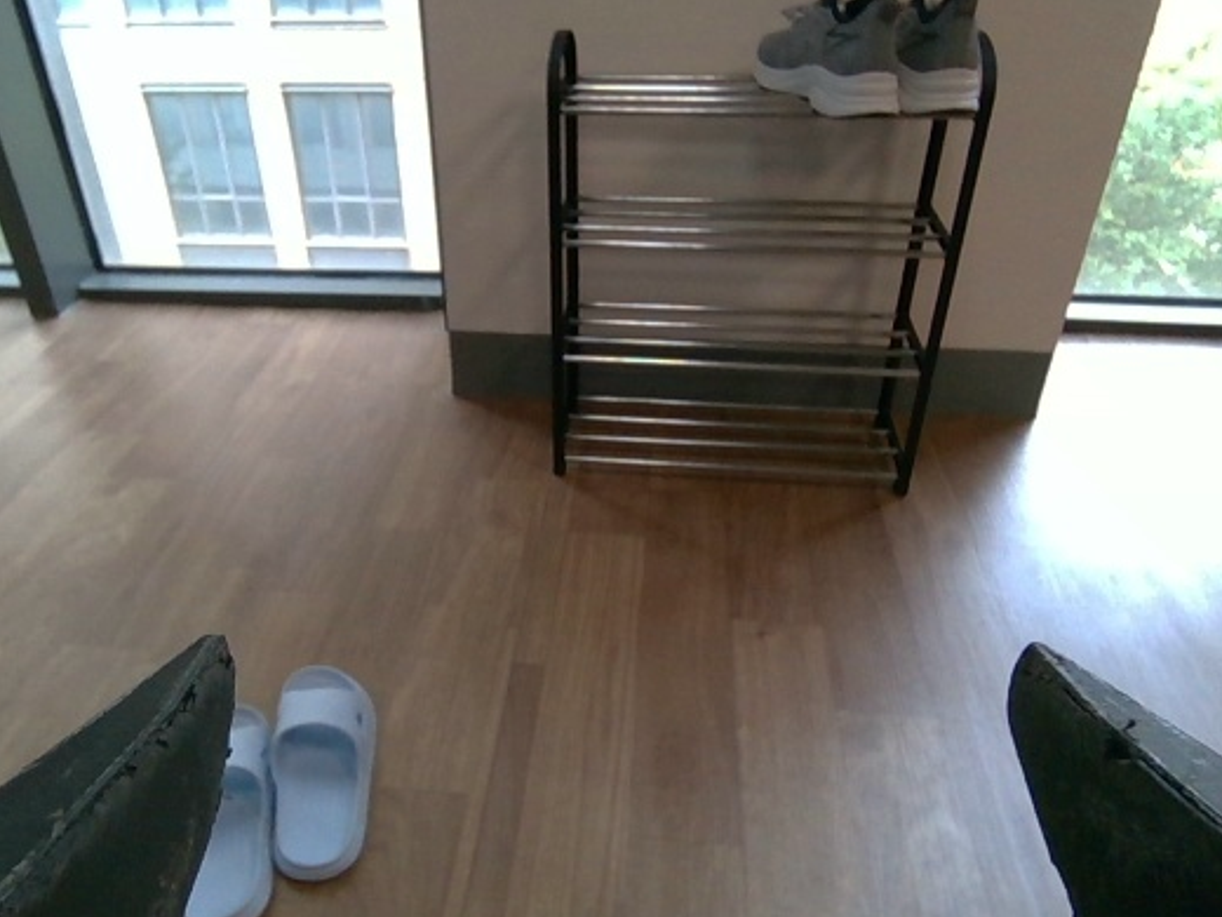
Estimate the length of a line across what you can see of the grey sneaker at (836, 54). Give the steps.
Actual size ≈ 14.4 cm
Endpoints: (757, 54), (894, 54)
Size in the image = 894 - 757 = 137 px
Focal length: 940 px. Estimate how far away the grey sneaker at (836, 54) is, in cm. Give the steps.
Distance = focal length * actual size / size in the image = 940 * 14.4 / 137 = 98.8 cm
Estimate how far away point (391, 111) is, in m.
1.794
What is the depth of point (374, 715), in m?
0.931
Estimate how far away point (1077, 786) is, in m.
0.088
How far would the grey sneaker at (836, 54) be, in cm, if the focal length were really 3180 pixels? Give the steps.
Distance = focal length * actual size / size in the image = 3180 * 14.4 / 137 = 334.2 cm
